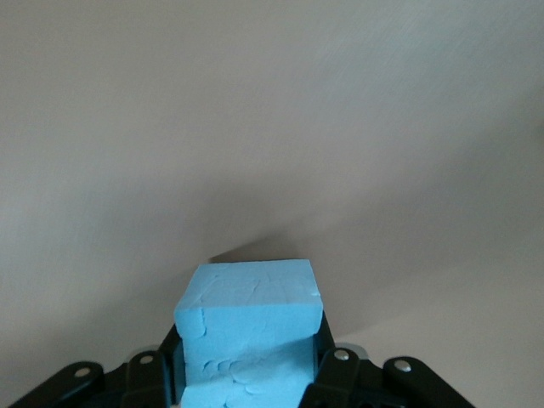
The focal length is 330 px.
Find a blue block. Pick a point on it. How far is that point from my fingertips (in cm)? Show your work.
Where the fingertips would meet: pixel (252, 325), depth ≈ 16.4 cm
Blue block: pixel (248, 316), depth ≈ 13.2 cm
Forward = object depth - fingertip depth = 13.2 - 16.4 = -3.2 cm
Right of the fingertips ≈ 0.1 cm
Down from the fingertips ≈ -1.5 cm
Straight-line distance = √(forward² + right² + down²) = √((-3.2)² + 0.1² + (-1.5)²) = 3.5 cm
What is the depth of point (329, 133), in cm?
17.7
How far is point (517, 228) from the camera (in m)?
0.189
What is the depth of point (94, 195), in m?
0.181
